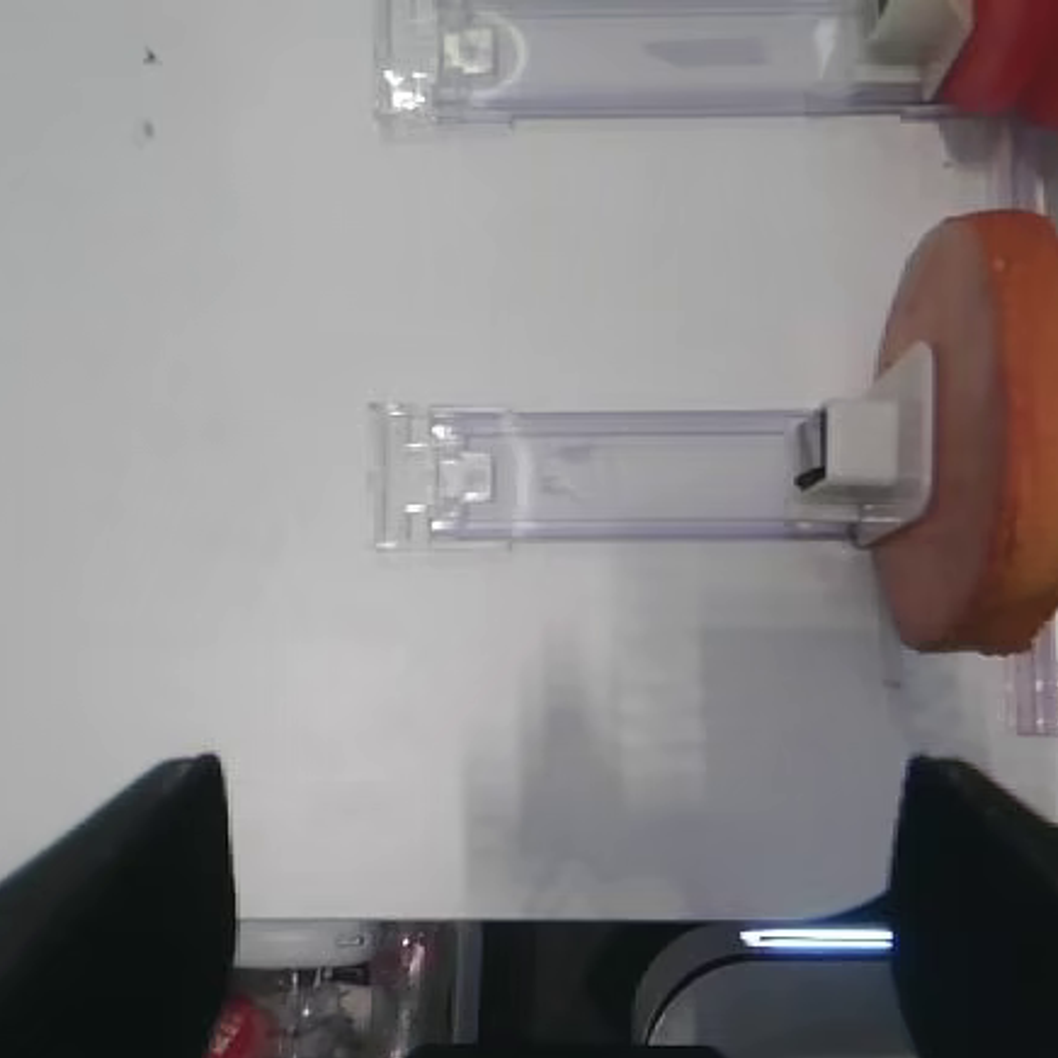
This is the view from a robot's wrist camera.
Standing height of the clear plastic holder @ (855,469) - 2.1 inches
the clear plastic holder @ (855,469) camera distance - 10.6 inches
